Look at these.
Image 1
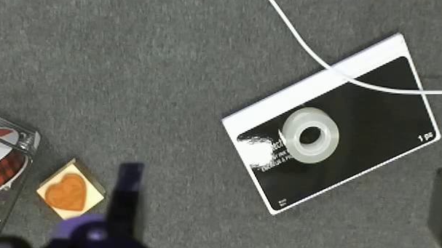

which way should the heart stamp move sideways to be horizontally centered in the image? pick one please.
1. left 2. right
2

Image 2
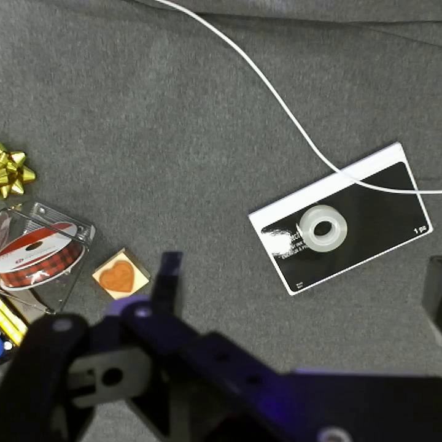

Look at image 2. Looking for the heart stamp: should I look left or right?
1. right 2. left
2

